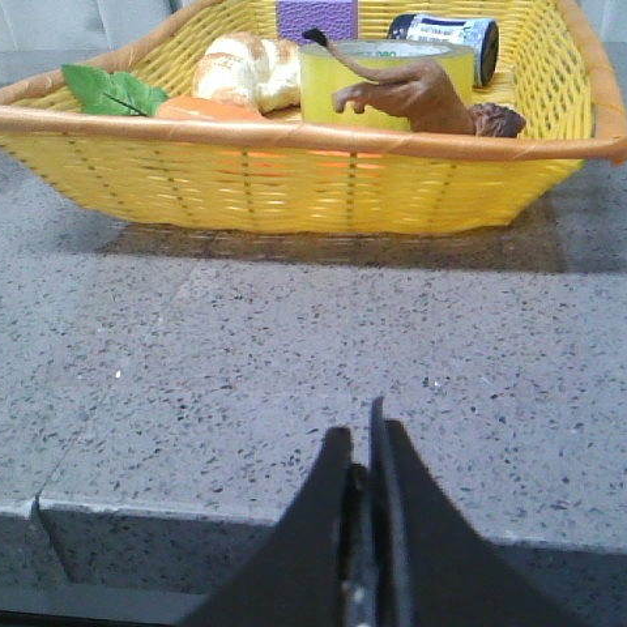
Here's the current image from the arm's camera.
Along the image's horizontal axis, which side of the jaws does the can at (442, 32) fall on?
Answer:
Right
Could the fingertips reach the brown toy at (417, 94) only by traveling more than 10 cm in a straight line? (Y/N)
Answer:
Y
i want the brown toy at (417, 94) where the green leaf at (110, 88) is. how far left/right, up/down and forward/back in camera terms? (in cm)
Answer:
Left 17 cm, up 2 cm, forward 6 cm
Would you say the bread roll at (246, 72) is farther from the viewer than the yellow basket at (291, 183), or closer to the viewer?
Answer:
Farther
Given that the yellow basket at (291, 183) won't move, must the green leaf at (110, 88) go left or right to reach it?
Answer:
Right
